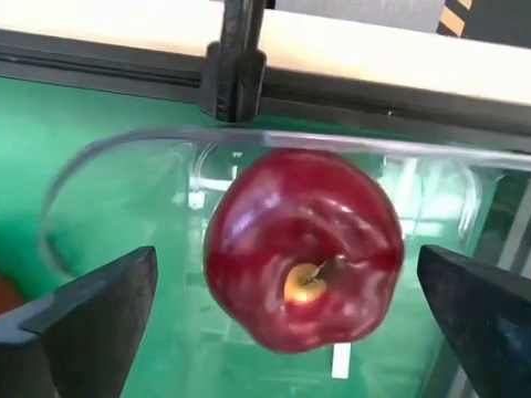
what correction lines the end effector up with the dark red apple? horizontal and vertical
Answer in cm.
0.2 centimeters to the right and 0.4 centimeters down in the end effector's frame.
